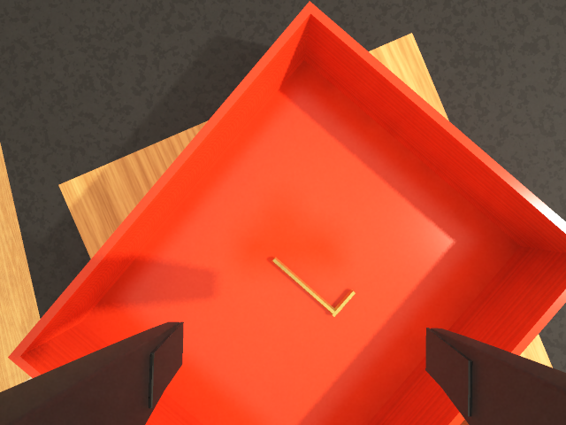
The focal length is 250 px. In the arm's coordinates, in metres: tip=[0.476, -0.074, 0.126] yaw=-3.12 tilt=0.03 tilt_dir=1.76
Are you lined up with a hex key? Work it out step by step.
Hex key: at (312, 292)
Going straight down, the gripper lands at: (294, 286)
Offset right in the picture ≈ 0.013 m
Offset up in the picture ≈ -0.003 m
Picture right, in the arm's axes = (cos(yaw), sin(yaw)) = (cos(-3.12), sin(-3.12)) = (-1.000, -0.022)
Picture up, in the arm's axes = (-sin(yaw), cos(yaw)) = (0.022, -1.000)
Move = offset right * picture right + offset up * picture up = 0.013 * (-1.000, -0.022) + (-0.003) * (0.022, -1.000) = (-0.013, 0.003) m
Goal = tip + move = (0.476, -0.074) + (-0.013, 0.003) = (0.463, -0.071) m
Distance to move = sqrt((-0.013)^2 + 0.003^2) = 0.013 m
Lined up (within 0.02 m)? 0.013 < 0.02, so yes
